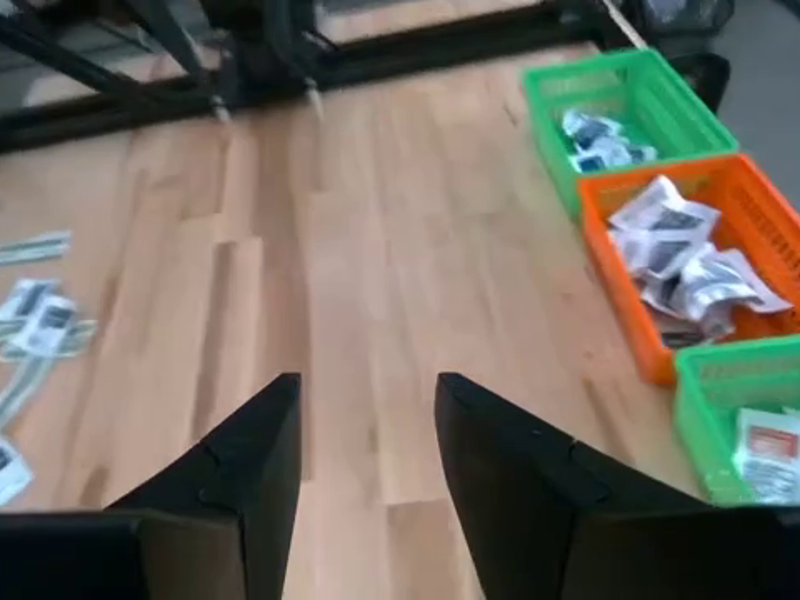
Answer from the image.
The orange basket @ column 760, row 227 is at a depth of 13.8 inches.
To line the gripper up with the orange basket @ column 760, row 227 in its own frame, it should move 10.8 inches right and 0.9 inches down.
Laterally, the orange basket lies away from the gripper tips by 10.8 inches right.
